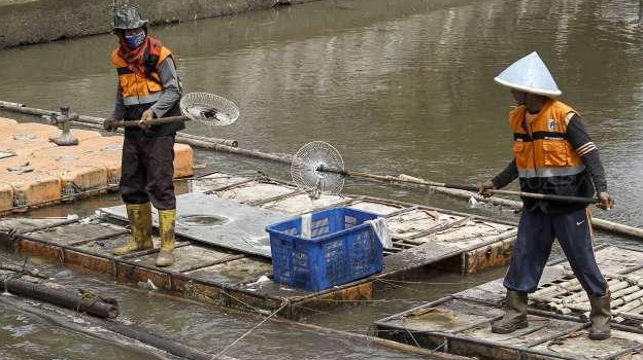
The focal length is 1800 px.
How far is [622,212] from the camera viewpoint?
14.7 meters

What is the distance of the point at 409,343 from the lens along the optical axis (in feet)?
34.7

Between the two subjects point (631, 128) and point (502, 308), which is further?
point (631, 128)

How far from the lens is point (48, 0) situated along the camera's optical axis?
3029cm

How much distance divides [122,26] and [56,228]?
239 cm

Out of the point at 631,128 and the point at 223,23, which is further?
the point at 223,23

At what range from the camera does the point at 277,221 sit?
44.7ft

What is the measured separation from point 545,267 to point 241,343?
2325 millimetres

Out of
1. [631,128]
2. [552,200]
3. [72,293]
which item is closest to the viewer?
[552,200]

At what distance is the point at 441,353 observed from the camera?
10.3 meters

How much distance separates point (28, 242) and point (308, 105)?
28.0 ft

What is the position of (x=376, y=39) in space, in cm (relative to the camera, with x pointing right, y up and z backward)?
(90, 231, -2950)

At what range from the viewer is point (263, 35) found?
31.0 metres

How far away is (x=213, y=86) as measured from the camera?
2400 centimetres

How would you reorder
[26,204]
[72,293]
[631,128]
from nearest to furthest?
[72,293]
[26,204]
[631,128]

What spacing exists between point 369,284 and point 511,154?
6.15 m

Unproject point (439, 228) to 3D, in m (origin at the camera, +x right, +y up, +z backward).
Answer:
(0.89, -0.37, -13.51)

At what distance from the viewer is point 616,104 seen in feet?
69.2

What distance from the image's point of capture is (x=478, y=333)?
10.4m

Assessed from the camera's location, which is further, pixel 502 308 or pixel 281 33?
pixel 281 33

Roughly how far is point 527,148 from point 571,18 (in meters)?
22.9

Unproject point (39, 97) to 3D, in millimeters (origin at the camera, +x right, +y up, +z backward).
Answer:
(-3687, 1085, -23556)

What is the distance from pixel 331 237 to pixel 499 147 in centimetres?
712
